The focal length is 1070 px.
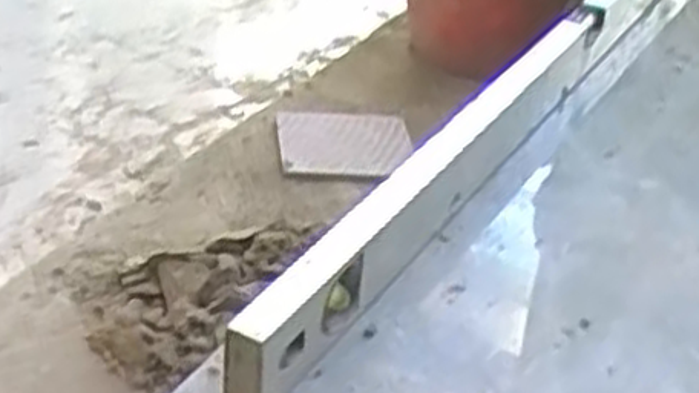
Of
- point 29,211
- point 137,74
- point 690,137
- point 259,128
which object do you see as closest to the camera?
point 690,137

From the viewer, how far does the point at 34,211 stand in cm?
127.4

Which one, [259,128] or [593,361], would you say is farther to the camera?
[259,128]

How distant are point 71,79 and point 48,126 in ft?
0.324

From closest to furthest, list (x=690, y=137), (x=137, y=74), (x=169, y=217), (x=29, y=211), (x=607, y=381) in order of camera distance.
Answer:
(x=607, y=381) < (x=690, y=137) < (x=169, y=217) < (x=29, y=211) < (x=137, y=74)

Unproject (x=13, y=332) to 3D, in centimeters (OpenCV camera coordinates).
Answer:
(-27.6, 11.2, 86.0)

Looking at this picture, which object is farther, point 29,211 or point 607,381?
point 29,211

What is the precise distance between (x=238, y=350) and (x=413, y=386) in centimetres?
9.9

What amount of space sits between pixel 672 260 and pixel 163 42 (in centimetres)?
116.2

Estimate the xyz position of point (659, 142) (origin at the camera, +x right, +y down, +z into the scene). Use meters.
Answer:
(0.218, -0.039, 0.781)

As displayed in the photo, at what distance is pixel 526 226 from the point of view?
0.677 m

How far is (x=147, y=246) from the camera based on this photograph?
3.213ft

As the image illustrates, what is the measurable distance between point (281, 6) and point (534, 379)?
4.601 ft

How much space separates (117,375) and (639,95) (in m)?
0.465

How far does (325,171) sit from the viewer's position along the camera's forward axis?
1.092 metres

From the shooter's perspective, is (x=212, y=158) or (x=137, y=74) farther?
(x=137, y=74)

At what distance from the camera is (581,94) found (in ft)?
2.876

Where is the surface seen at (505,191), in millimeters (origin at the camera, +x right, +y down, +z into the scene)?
(106, -4, 744)

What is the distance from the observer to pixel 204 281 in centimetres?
87.6

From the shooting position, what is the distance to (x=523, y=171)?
2.523 ft

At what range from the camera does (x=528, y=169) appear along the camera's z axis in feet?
2.543

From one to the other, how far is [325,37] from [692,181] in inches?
46.17

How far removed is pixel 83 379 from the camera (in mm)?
832
